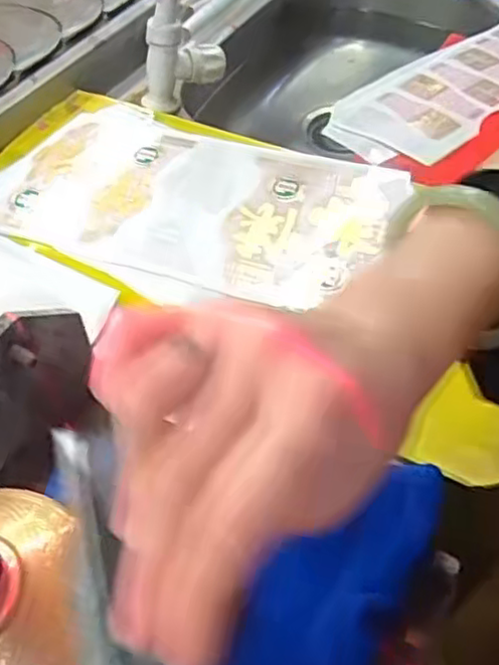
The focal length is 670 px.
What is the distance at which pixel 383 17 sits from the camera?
0.93 m

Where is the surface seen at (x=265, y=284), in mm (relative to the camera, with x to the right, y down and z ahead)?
(11, -40, 537)

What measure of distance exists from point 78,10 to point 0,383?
0.58 meters

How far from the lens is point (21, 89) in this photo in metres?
0.64

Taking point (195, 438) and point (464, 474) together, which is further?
point (464, 474)

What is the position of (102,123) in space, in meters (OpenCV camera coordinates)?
(-0.150, -0.213, 0.653)

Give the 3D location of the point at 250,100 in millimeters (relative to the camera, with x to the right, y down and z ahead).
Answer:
(1, -361, 1007)

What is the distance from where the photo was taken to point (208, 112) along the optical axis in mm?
987

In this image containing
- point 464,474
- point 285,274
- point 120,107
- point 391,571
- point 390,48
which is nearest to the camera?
point 391,571

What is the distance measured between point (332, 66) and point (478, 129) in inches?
12.32

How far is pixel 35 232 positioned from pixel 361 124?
0.33 m

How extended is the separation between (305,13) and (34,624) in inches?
36.15

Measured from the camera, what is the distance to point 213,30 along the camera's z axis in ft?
2.66

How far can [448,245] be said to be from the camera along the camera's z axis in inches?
11.38

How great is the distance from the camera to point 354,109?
2.185 ft

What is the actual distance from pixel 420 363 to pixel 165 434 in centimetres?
10.7

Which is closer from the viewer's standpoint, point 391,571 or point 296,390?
point 296,390

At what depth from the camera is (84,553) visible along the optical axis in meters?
0.24

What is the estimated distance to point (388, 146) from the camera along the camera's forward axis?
0.62 metres

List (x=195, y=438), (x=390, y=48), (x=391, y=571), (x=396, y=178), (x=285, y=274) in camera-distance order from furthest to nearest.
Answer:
(x=390, y=48)
(x=396, y=178)
(x=285, y=274)
(x=391, y=571)
(x=195, y=438)

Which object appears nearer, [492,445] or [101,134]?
[492,445]

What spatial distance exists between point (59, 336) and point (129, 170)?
0.26 m

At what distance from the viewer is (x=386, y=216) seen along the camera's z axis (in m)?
0.57
